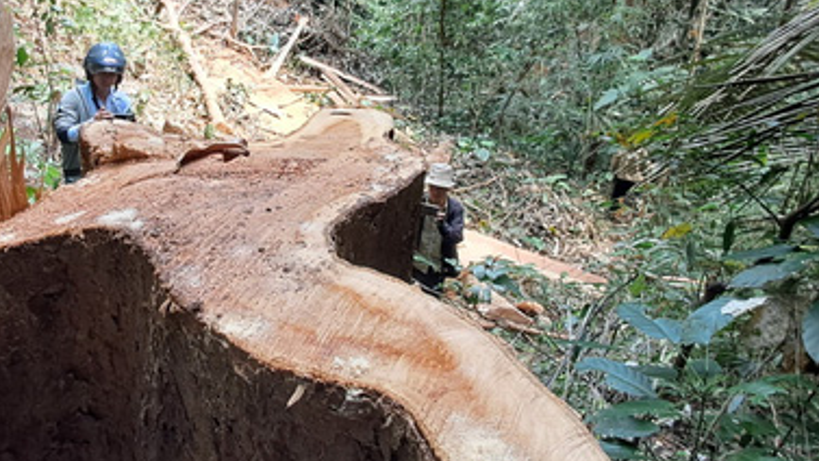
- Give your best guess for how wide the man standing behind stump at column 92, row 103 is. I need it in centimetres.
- Roughly 37.3 cm
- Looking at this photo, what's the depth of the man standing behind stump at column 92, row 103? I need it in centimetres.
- Roughly 411.0 cm
